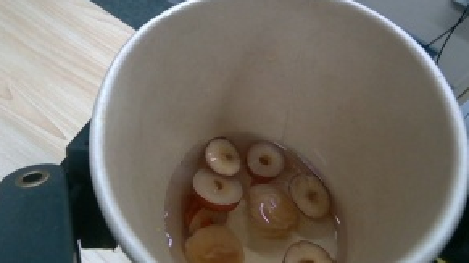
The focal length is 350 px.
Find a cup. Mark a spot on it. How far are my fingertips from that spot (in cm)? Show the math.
Where the fingertips would meet: pixel (257, 104), depth ≈ 11.2 cm
Cup: pixel (276, 52), depth ≈ 11.4 cm
Ahead = object depth − fingertip depth = 11.4 − 11.2 = 0.2 cm
Right of the fingertips ≈ 0.6 cm
Down from the fingertips ≈ -1.7 cm
Total distance = √(ahead² + right² + down²) = √(0.2² + 0.6² + (-1.7)²) = 1.8 cm
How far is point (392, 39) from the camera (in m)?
0.086
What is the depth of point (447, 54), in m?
1.262
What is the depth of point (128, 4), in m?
1.555
